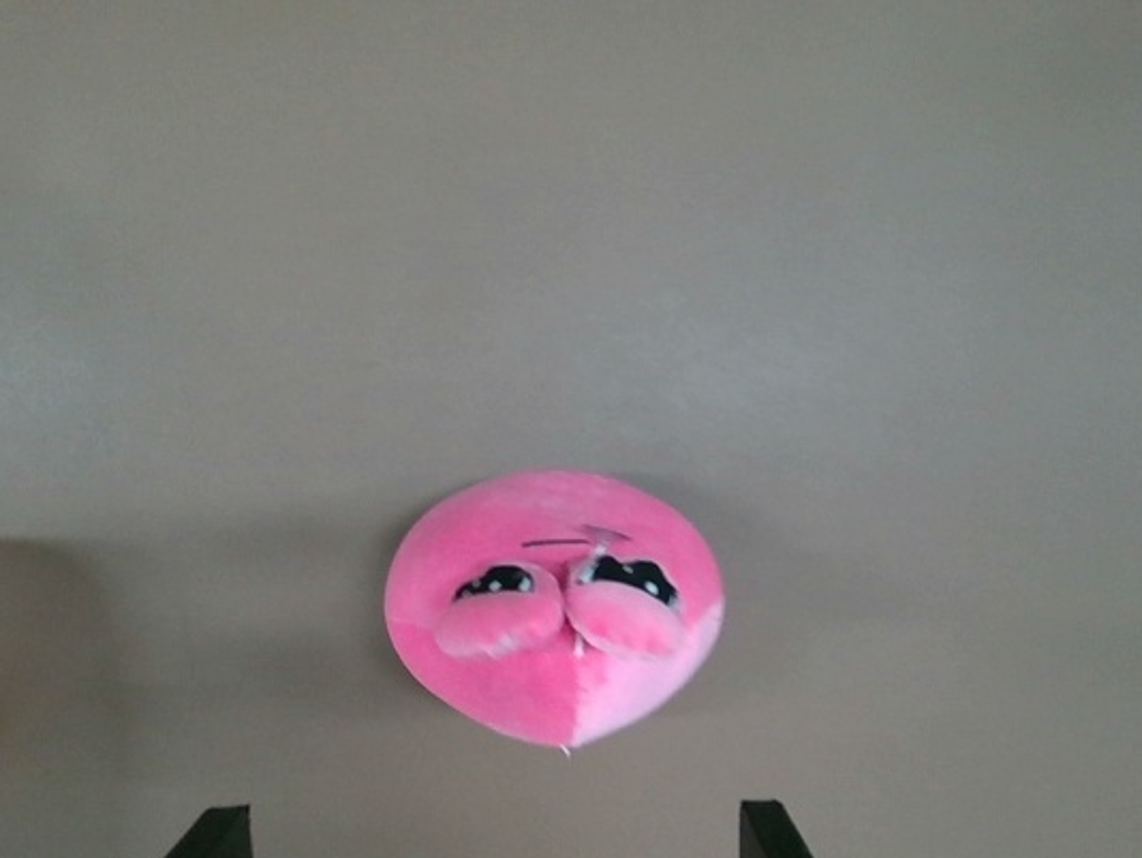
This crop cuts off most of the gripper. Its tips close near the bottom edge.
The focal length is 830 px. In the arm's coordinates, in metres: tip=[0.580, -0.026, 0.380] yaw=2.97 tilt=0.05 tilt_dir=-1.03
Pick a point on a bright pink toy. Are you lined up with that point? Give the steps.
Bright pink toy: at (554, 600)
Going straight down, the gripper lands at: (536, 620)
Error right in the image ≈ 0.008 m
Error up in the image ≈ 0.006 m
Image right, in the arm's axes = (cos(yaw), sin(yaw)) = (cos(2.97), sin(2.97)) = (-0.985, 0.171)
Image up, in the arm's axes = (-sin(yaw), cos(yaw)) = (-0.171, -0.985)
Move = error right · image right + error up · image up = 0.008 · (-0.985, 0.171) + 0.006 · (-0.171, -0.985) = (-0.009, -0.005) m
Target = tip + move = (0.580, -0.026) + (-0.009, -0.005) = (0.571, -0.031) m
Distance to move = √((-0.009)² + (-0.005)²) = 0.010 m
Lined up (within 0.02 m)? 0.010 < 0.02, so yes
